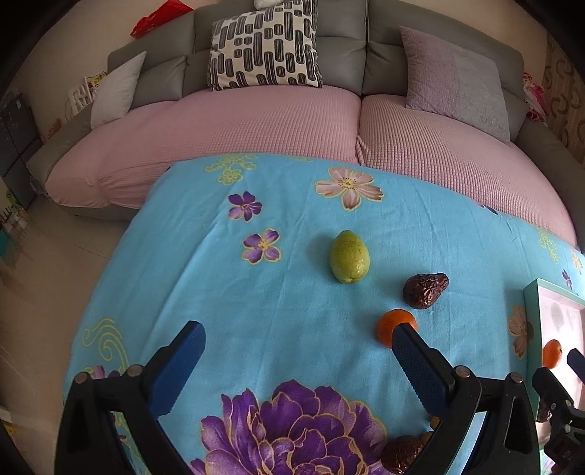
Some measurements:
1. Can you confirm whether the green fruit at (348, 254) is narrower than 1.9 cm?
no
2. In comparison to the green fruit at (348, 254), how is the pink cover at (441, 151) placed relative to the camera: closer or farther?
farther
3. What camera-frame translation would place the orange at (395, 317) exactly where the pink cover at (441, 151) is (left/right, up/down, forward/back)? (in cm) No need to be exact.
right: 22 cm, up: 27 cm, forward: 18 cm
